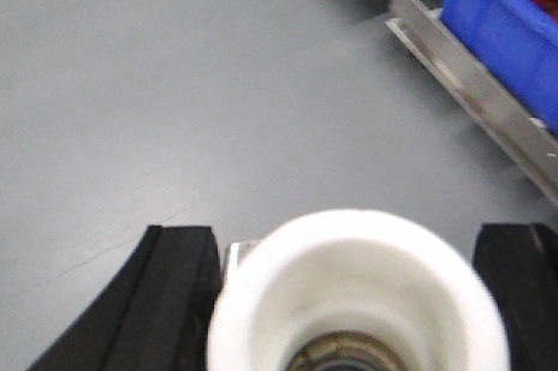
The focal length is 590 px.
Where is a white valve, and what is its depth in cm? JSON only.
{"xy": [351, 312], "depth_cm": 12.1}
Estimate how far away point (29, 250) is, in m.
1.220
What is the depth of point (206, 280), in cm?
11.1
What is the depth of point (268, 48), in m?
1.548
